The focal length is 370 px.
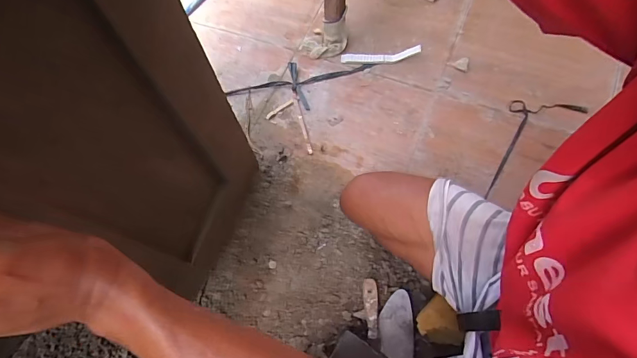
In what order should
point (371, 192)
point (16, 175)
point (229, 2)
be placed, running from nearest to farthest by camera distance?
point (16, 175) < point (371, 192) < point (229, 2)

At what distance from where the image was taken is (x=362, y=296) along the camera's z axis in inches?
26.63

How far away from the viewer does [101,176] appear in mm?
419

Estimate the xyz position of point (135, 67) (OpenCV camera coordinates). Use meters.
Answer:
(-0.203, -0.124, 0.408)

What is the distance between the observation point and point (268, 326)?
70.0cm

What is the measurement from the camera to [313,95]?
95.1cm

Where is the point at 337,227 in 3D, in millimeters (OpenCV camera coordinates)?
(41, 105, 802)

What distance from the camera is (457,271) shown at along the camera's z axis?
21.79 inches

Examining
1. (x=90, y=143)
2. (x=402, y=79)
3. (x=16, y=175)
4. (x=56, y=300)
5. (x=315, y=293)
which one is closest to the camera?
(x=56, y=300)

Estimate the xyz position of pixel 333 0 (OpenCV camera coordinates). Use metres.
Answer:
(0.035, -0.424, 0.883)

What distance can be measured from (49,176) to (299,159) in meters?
0.58

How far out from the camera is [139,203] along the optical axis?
0.51m

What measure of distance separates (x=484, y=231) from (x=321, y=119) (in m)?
0.50

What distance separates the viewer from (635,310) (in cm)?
20.5

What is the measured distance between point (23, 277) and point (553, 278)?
1.315 feet

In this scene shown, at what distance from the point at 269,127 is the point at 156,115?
45.6 centimetres

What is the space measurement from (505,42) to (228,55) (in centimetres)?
73.3

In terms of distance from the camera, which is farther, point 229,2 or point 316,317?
point 229,2

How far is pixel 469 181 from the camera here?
848mm

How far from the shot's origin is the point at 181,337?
26.4cm

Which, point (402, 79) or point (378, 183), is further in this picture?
point (402, 79)

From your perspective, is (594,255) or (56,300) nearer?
(56,300)

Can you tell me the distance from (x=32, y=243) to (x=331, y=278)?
0.54 meters
